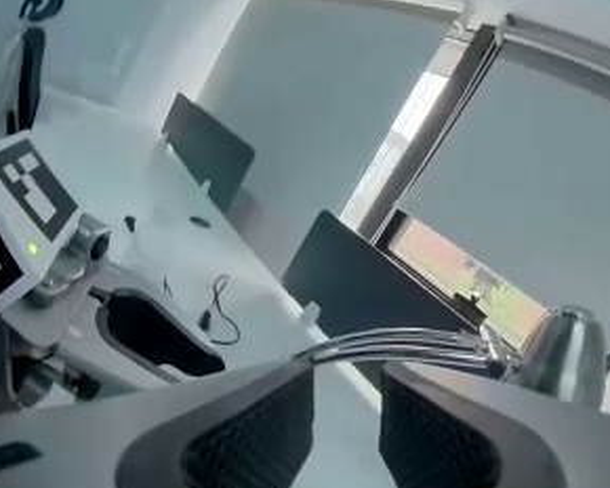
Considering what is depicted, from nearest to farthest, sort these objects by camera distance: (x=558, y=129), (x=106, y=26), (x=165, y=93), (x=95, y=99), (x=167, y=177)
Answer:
(x=558, y=129) < (x=167, y=177) < (x=106, y=26) < (x=95, y=99) < (x=165, y=93)

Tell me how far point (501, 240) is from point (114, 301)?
83.1 cm

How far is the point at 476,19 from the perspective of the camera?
795mm

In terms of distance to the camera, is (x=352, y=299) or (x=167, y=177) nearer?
(x=352, y=299)

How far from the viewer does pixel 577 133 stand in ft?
1.98

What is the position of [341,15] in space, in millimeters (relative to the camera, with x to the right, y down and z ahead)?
(124, -911, 1077)

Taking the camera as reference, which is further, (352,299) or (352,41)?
(352,41)

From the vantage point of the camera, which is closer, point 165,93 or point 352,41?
point 352,41

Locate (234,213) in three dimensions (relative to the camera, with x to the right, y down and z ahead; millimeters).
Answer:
(-305, -128, 1366)

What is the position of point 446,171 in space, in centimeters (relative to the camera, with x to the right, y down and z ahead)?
(40.4, -20.5, 83.1)

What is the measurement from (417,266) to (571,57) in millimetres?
787

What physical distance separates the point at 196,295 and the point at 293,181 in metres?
0.63

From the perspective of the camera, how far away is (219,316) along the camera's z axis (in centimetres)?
64.3

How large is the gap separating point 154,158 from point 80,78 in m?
0.79

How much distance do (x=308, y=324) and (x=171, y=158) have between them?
96.1cm

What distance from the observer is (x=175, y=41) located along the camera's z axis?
1.51 metres

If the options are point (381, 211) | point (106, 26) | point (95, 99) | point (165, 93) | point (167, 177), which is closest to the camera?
point (381, 211)

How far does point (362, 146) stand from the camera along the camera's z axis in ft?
3.23

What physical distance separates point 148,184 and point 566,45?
1329 mm

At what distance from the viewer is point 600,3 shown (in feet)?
1.37

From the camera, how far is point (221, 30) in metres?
1.58

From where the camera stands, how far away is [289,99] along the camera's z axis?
47.91 inches

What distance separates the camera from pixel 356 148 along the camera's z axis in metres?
1.00
